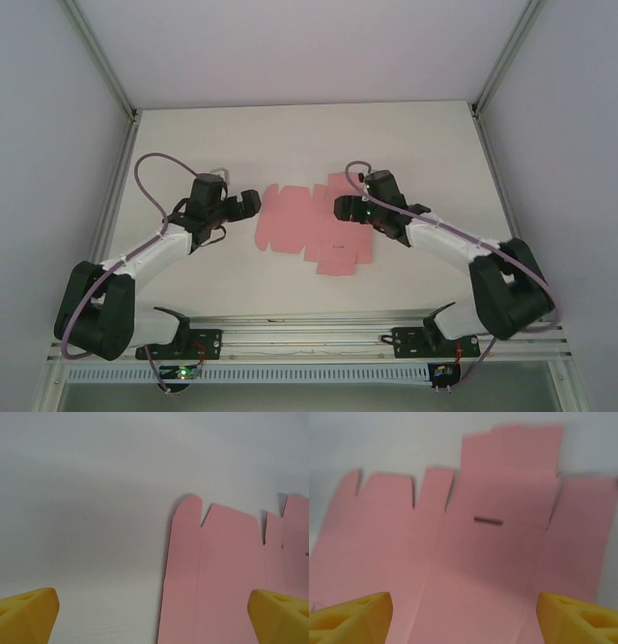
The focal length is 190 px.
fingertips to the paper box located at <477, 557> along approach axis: 3 inches
